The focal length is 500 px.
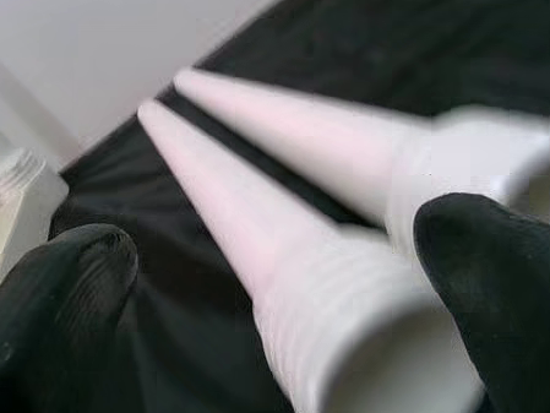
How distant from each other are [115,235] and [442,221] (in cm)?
6.1

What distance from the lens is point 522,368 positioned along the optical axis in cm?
7.7

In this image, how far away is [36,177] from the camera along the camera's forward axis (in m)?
0.548

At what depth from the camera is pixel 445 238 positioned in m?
0.095

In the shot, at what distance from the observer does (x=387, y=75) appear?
1.158 feet

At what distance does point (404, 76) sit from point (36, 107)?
0.644m

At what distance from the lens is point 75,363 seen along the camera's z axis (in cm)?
7.1

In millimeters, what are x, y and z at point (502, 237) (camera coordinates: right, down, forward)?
(35, 5, 80)

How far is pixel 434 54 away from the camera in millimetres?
339

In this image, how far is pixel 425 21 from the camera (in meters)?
0.387

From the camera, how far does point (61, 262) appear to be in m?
0.073

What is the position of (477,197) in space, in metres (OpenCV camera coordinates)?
(0.037, -0.002, 0.095)

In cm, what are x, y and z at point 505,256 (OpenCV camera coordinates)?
(3.4, 0.7, 7.7)

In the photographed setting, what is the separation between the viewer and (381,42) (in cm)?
40.1

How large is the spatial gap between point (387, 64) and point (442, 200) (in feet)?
0.946

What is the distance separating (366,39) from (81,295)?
15.57 inches
